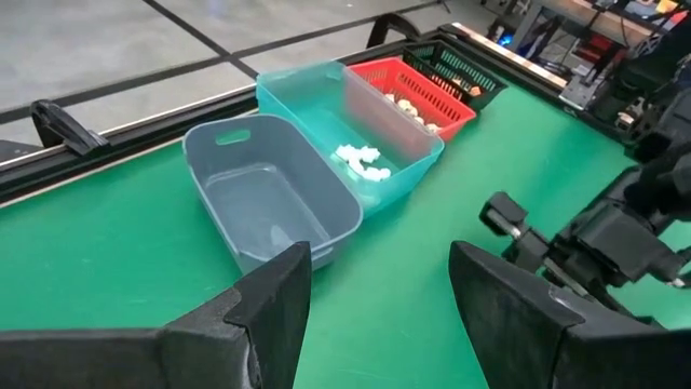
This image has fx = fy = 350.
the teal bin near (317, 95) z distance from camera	45.5 cm.
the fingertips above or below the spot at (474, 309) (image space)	Above.
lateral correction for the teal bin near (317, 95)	5.2 cm to the left.
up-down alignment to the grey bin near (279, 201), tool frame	6.5 cm down.
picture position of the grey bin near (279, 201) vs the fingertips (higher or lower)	Higher.
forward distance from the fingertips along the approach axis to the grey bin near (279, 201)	22.4 cm.
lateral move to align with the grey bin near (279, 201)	7.9 cm to the left.
